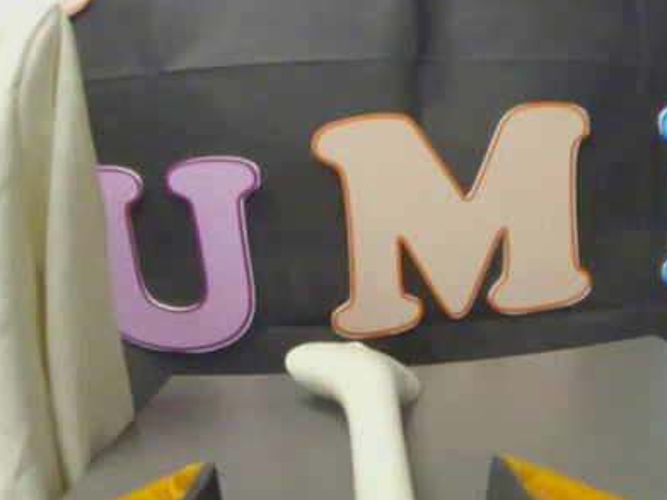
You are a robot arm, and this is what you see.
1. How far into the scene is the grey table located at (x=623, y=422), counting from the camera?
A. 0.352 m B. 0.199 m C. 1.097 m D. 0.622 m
A
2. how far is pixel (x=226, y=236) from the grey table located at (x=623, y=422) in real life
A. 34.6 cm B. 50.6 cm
B
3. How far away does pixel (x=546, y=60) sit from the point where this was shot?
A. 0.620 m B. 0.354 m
A
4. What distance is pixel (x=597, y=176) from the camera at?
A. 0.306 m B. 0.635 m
B
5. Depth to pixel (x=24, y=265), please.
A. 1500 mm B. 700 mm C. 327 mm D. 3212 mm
C
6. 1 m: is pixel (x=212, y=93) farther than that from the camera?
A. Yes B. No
B
